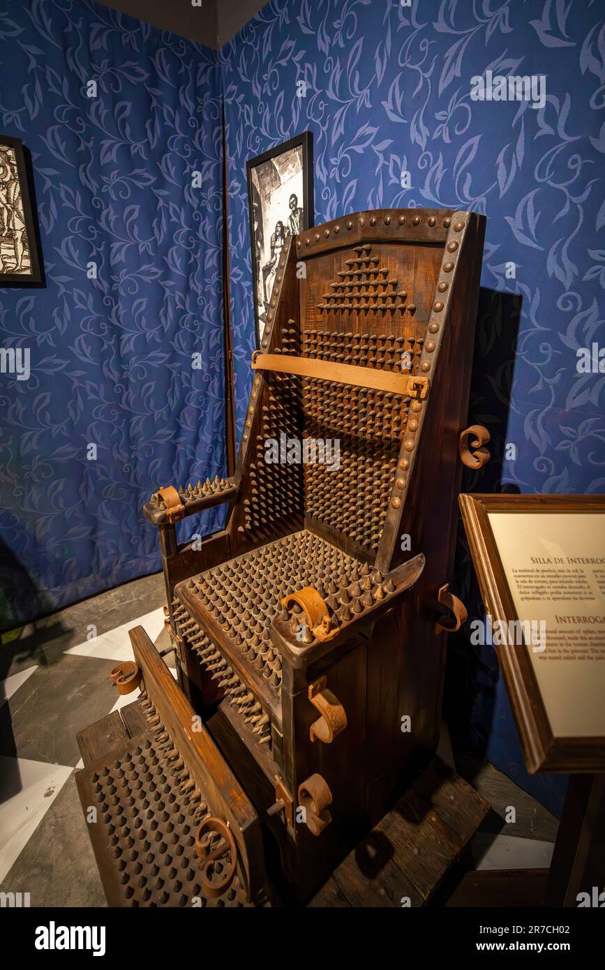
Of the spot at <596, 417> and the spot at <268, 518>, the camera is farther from the spot at <268, 518>.
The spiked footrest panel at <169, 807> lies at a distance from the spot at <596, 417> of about 1.03 metres.
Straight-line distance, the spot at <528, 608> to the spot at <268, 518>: 0.76 metres.
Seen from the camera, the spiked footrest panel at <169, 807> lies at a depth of 0.97 metres.
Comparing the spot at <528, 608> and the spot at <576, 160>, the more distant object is the spot at <576, 160>.
